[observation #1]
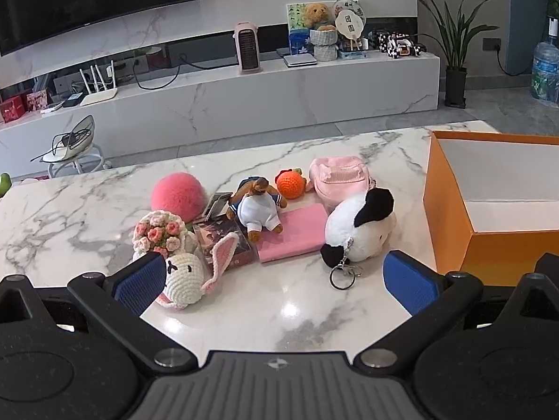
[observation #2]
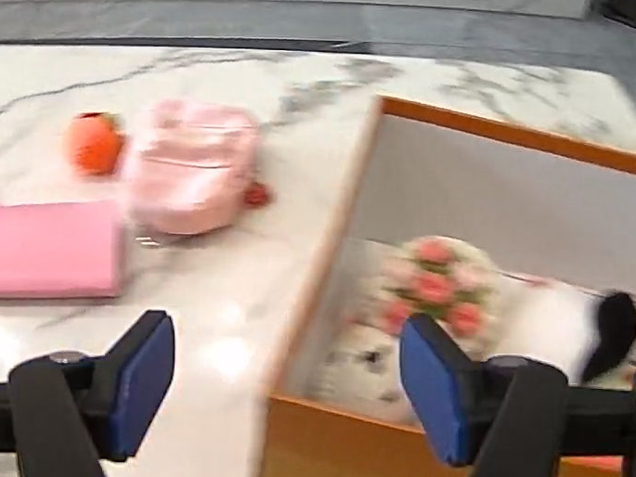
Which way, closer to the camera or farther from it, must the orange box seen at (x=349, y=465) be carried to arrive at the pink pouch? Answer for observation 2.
Farther.

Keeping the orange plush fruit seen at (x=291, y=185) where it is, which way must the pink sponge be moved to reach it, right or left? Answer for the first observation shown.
Right.

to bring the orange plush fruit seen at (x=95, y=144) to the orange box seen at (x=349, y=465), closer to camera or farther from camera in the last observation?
Closer.

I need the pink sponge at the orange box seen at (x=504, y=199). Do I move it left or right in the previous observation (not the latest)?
Right.

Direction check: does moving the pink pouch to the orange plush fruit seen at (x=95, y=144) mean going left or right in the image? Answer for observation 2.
Left.

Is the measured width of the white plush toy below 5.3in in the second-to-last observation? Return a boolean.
True

